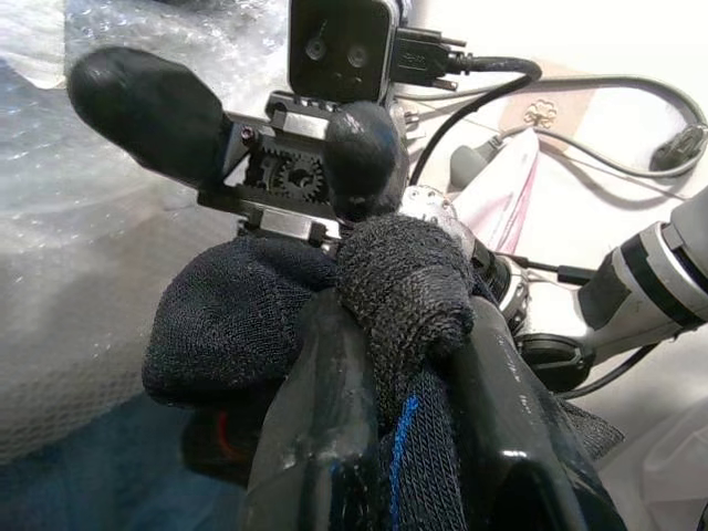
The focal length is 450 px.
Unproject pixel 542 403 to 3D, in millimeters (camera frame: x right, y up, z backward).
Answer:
(27, -20, -65)

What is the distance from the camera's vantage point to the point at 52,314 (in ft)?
0.780

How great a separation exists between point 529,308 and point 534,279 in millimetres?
22

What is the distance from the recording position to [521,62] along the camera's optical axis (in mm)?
196

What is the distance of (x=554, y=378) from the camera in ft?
0.848

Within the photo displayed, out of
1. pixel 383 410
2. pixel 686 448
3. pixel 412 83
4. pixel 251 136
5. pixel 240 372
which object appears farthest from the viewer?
pixel 686 448

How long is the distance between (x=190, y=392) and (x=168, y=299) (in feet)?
0.074

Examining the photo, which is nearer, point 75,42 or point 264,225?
point 264,225

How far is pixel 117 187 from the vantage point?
9.44 inches

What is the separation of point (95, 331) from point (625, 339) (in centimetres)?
30.8

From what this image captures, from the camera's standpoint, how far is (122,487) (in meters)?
0.368

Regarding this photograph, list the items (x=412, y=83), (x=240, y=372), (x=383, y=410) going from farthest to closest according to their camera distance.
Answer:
(x=412, y=83) → (x=240, y=372) → (x=383, y=410)

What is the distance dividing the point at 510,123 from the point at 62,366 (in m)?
0.493

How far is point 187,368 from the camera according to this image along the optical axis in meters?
0.098

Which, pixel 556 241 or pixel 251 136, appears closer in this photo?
pixel 251 136

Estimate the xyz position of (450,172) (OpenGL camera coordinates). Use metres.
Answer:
(0.092, 0.092, -0.442)

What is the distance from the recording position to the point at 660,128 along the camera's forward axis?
46.0 cm

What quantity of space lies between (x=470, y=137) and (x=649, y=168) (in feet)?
0.622

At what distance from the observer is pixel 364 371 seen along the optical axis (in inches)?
2.63

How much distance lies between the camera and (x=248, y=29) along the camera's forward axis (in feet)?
0.894

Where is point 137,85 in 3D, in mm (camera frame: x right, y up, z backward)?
(-52, 43, -105)
